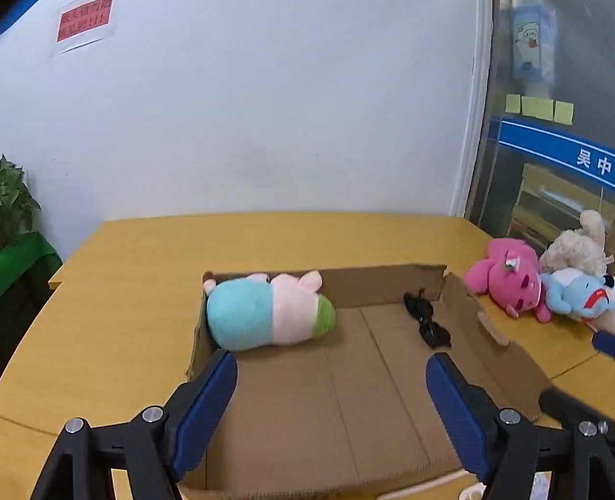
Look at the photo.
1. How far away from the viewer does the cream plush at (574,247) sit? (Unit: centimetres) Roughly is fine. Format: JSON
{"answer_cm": 46}
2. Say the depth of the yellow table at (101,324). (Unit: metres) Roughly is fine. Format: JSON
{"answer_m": 0.41}
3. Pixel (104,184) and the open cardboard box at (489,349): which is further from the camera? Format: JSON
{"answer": "pixel (104,184)"}
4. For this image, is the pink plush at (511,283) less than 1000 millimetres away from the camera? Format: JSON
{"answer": true}
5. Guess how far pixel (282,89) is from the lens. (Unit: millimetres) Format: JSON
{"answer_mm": 744}
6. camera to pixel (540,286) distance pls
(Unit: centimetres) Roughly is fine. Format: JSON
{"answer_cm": 46}
